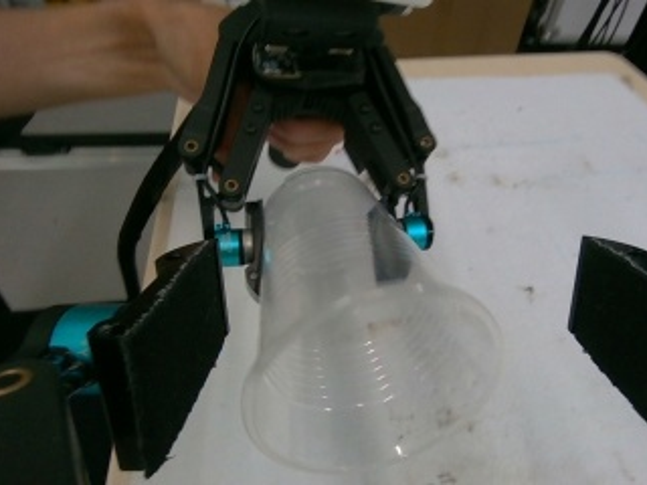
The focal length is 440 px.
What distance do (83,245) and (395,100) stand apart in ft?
4.241

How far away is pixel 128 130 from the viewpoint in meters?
1.595

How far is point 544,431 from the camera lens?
0.240 meters

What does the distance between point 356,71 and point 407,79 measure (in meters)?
0.339

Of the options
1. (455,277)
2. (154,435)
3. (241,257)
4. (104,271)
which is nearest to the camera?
(154,435)

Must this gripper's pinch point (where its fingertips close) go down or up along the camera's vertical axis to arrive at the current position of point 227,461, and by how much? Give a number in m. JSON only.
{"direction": "down", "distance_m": 0.110}

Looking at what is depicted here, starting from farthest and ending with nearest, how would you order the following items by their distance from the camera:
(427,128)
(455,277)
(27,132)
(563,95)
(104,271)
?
(27,132) → (104,271) → (563,95) → (455,277) → (427,128)

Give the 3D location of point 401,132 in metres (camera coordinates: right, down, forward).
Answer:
(0.035, -0.049, 0.195)

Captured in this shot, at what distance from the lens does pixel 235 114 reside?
0.193 meters

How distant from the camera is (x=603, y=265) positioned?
86mm

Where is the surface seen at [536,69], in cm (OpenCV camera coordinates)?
(27.0, -21.9, 53.7)

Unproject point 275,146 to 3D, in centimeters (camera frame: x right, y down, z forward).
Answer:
(-2.5, -5.2, 24.0)

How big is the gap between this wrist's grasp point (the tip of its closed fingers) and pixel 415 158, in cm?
9.8

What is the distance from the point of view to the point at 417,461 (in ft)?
0.761

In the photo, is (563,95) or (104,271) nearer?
(563,95)

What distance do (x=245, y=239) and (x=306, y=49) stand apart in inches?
3.51

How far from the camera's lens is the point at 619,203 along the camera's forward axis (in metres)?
0.364

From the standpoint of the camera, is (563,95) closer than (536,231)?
No

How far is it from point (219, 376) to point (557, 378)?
0.206 meters

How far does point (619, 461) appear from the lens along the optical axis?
22.8 centimetres

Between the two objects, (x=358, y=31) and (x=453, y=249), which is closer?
(x=358, y=31)

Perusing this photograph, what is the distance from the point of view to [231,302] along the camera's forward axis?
303mm

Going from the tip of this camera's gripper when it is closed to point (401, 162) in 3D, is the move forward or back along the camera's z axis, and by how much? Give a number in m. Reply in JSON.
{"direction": "forward", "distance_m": 0.077}

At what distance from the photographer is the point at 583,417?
0.802ft

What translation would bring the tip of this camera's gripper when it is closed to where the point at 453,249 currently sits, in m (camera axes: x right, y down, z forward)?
(0.084, -0.001, 0.220)

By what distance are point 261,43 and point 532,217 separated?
0.268m

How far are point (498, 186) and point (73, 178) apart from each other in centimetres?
146.4
